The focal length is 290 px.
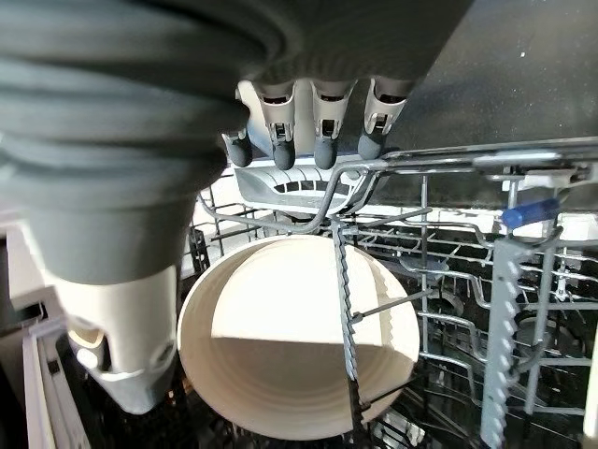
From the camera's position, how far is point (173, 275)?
0.07 meters

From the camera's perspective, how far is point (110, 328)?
65 mm

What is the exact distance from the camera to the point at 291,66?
7.3cm

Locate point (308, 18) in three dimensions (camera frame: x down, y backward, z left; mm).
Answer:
(-41, -56, -4)

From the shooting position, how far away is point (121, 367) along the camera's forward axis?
72 mm

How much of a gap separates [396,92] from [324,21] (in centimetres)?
5.6

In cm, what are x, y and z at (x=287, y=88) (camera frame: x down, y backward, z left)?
(-6.5, -12.9, -0.1)

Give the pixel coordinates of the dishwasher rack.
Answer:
(495, 310)

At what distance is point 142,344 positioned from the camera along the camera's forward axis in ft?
0.23

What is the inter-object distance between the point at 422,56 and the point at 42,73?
0.08m

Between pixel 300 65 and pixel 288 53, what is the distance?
0.01 m

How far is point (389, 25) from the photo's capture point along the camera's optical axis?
0.217 feet

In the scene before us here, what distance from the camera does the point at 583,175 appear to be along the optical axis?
0.421ft

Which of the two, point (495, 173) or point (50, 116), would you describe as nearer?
point (50, 116)

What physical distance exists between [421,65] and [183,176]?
7.3cm

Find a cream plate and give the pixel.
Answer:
[280, 356]

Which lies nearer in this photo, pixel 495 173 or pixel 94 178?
pixel 94 178

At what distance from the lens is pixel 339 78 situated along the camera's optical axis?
8.6 centimetres

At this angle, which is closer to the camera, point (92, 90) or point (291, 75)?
point (92, 90)
